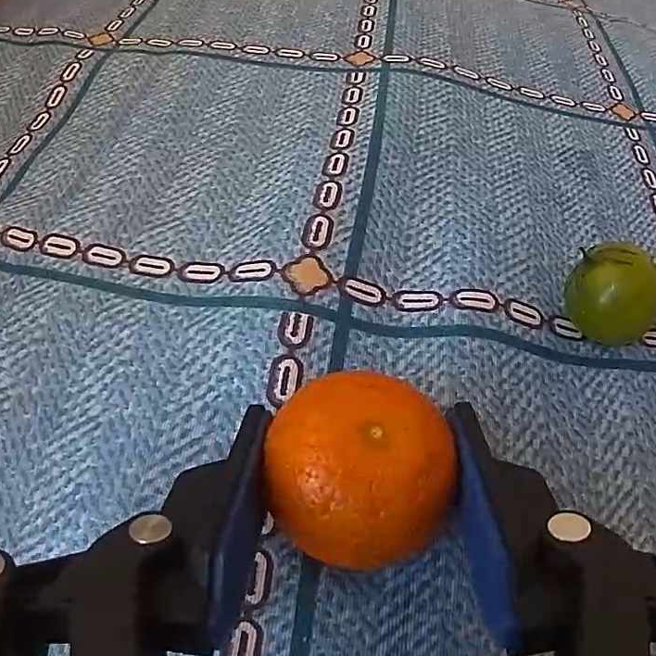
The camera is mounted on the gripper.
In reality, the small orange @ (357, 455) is 3.5 cm wide.
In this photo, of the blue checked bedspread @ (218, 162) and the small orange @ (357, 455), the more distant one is the blue checked bedspread.
